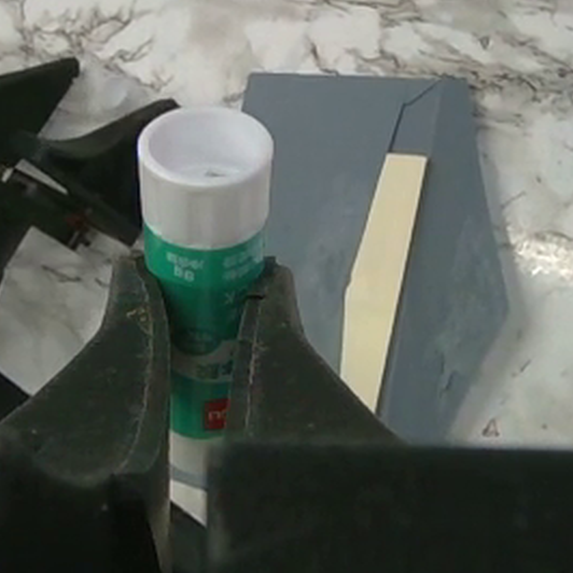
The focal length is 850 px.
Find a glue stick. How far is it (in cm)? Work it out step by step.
Pixel: (201, 156)
Edge pixels: (151, 273), (259, 273)
Size in the image = 259 - 151 = 108 px
Actual size ~ 1.7 cm
Distance = focal length * actual size / size in the image = 850 * 1.7 / 108 = 13.4 cm
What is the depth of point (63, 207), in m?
0.436
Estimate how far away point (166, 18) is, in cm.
51.2
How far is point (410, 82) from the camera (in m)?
0.427
